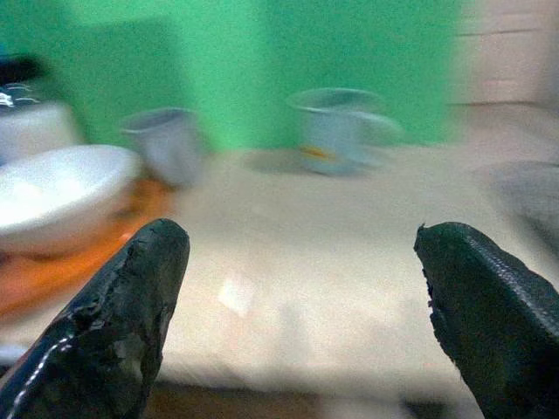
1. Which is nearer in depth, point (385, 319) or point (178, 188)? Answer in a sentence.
The closer one is point (385, 319).
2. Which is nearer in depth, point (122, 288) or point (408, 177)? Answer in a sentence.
The closer one is point (122, 288).
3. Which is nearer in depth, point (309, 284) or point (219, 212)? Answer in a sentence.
The closer one is point (309, 284).
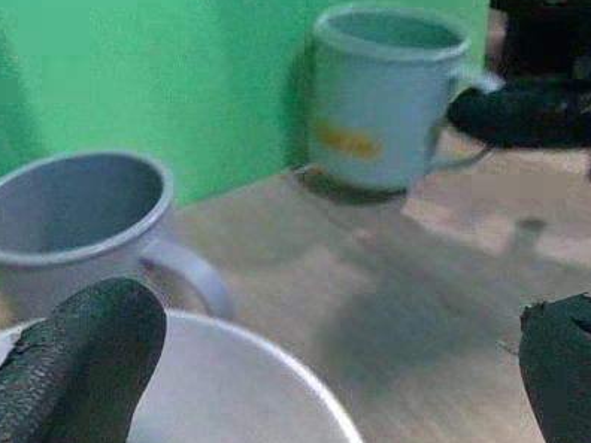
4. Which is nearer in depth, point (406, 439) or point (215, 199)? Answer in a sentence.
The closer one is point (406, 439).
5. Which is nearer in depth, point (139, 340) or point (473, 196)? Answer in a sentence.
The closer one is point (139, 340).
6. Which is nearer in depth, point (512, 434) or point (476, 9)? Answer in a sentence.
The closer one is point (512, 434).
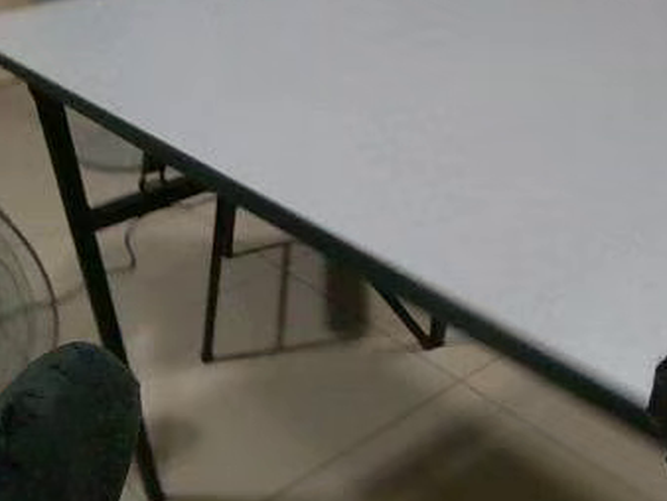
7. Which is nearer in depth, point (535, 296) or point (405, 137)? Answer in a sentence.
The closer one is point (535, 296).
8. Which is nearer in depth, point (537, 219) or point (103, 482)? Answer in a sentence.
The closer one is point (103, 482).
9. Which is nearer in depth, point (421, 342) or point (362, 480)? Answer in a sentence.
The closer one is point (362, 480).
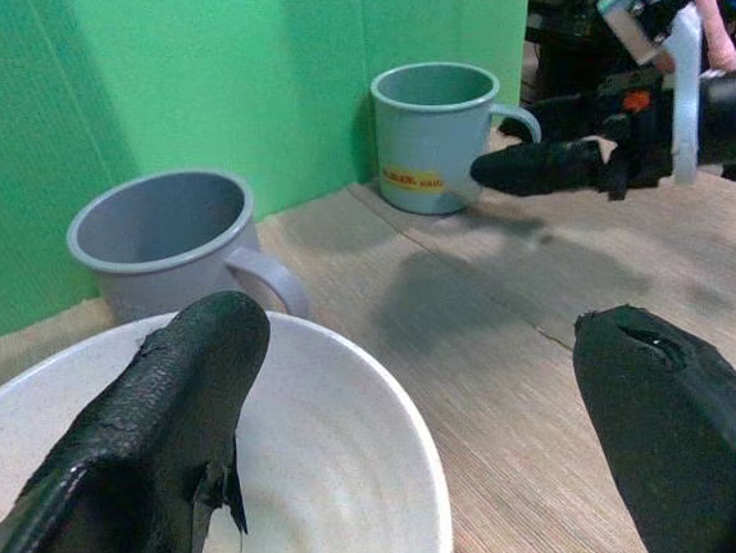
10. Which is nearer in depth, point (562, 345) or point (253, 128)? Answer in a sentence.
The closer one is point (562, 345).
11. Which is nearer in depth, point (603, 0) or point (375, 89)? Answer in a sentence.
The closer one is point (603, 0).
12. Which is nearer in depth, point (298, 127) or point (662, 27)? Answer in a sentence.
The closer one is point (662, 27).
